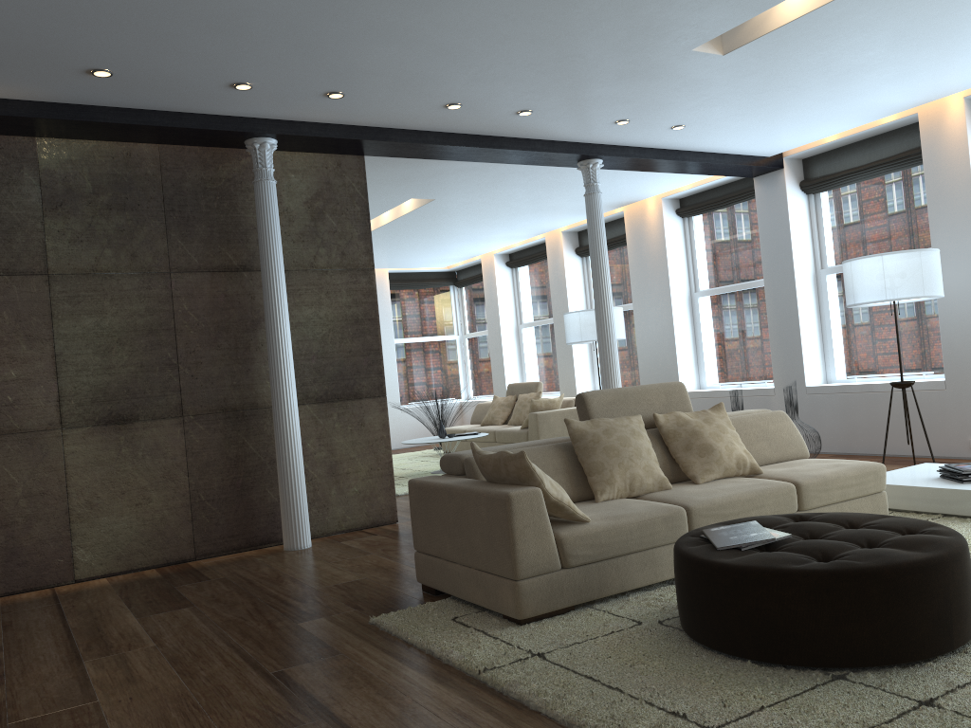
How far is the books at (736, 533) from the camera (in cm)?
327.4
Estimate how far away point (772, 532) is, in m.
3.258
